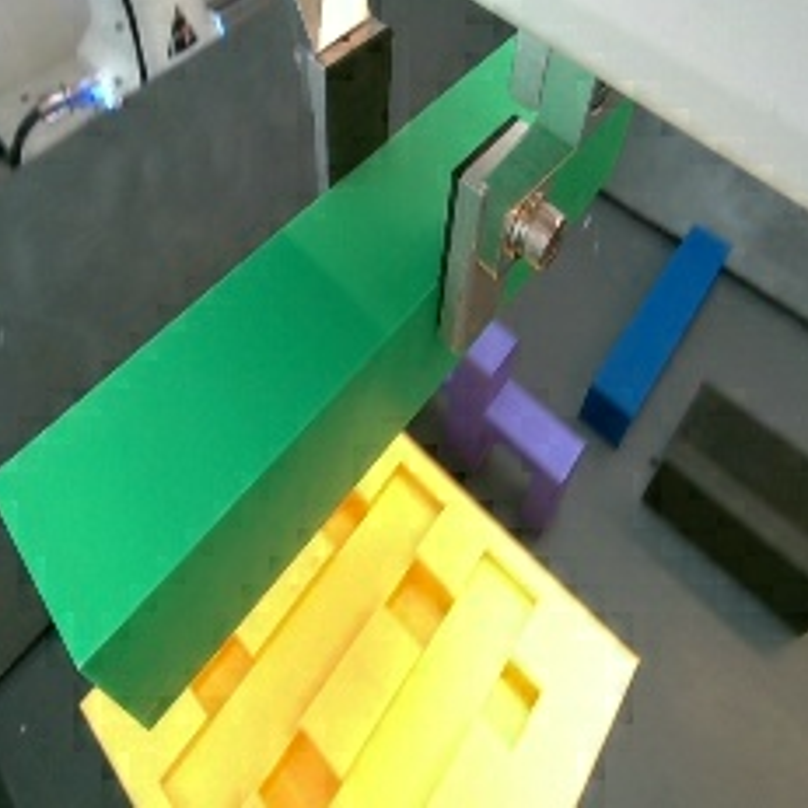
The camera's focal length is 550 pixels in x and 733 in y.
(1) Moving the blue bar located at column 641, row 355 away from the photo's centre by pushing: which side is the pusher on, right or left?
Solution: left
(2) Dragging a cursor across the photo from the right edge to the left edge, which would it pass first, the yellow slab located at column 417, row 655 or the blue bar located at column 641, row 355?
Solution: the blue bar
